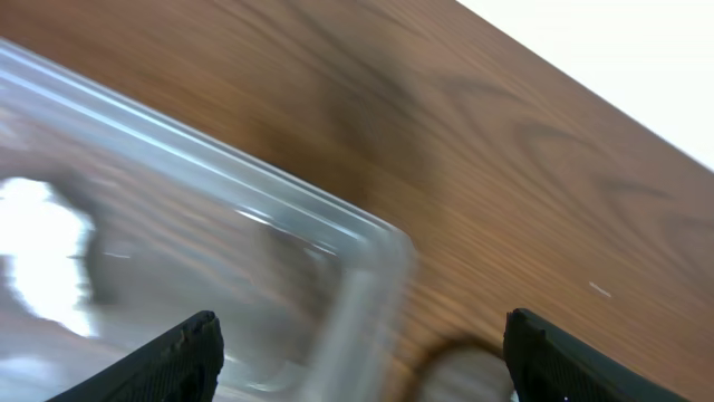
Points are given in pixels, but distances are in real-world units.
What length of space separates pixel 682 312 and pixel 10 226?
56.6 cm

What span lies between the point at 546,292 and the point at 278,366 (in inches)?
9.56

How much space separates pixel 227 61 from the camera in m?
0.290

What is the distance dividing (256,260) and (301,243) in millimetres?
35

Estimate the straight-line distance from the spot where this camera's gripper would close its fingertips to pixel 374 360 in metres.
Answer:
0.196

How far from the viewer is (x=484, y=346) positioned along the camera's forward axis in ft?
0.984

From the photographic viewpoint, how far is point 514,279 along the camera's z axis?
323 millimetres

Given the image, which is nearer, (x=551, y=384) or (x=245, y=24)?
(x=551, y=384)

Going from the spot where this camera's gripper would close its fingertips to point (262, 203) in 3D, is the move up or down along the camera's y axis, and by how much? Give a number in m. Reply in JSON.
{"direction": "up", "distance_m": 0.032}

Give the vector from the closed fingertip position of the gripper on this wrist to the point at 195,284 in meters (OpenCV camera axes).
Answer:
(-0.111, 0.022, 0.150)

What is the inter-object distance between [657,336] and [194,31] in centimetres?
51.2

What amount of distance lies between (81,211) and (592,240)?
43.5 cm

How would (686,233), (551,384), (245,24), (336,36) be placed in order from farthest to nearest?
(686,233) > (336,36) > (245,24) > (551,384)

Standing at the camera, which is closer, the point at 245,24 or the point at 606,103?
the point at 245,24

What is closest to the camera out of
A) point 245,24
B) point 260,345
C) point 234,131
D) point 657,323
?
point 260,345

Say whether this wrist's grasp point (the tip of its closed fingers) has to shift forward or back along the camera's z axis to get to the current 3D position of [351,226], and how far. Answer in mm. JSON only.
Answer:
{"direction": "forward", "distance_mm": 110}

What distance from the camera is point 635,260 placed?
37.0 cm

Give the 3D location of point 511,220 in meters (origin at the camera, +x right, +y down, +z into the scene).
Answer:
(0.141, 0.017, 0.336)

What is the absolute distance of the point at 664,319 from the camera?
1.194ft

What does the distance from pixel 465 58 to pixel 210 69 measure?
24.1 cm

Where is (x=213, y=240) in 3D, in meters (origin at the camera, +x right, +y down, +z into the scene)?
(-0.103, 0.027, 0.255)

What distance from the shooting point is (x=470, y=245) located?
1.041 feet

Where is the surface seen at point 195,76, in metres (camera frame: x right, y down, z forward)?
(-0.127, -0.098, 0.280)

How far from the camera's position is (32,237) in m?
0.202

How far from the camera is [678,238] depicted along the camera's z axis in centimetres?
39.5

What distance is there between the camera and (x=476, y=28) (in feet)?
1.232

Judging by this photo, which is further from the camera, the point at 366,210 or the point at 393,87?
the point at 393,87
